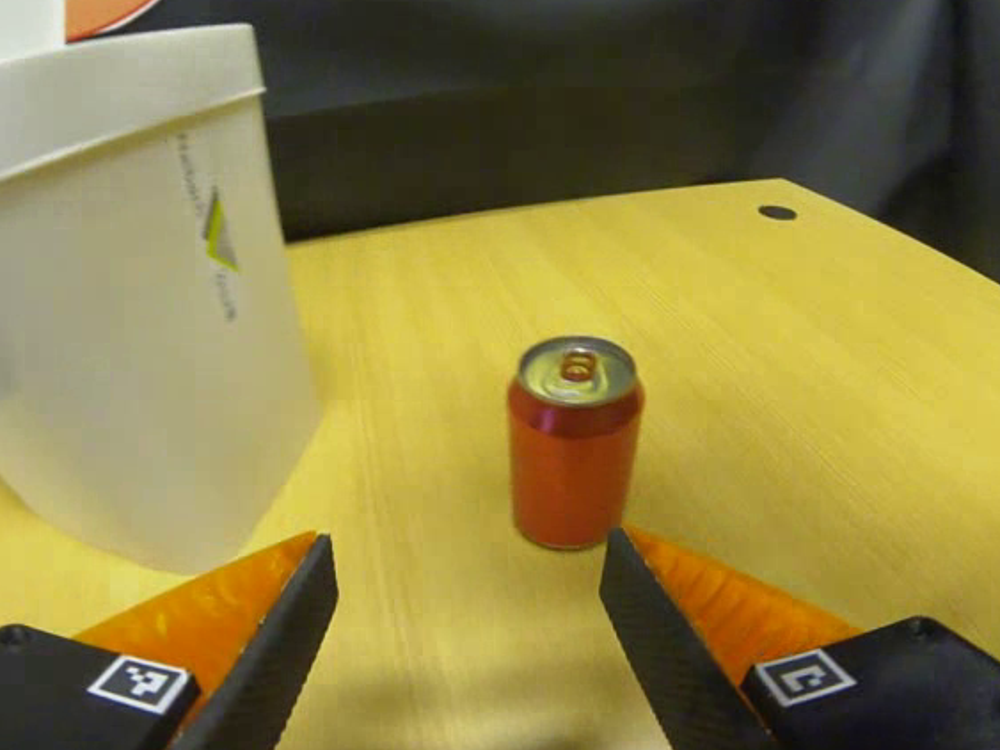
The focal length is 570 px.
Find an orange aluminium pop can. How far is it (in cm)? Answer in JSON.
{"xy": [578, 395], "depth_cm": 22.9}
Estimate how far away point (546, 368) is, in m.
0.245
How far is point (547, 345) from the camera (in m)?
0.255
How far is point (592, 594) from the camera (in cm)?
24.6
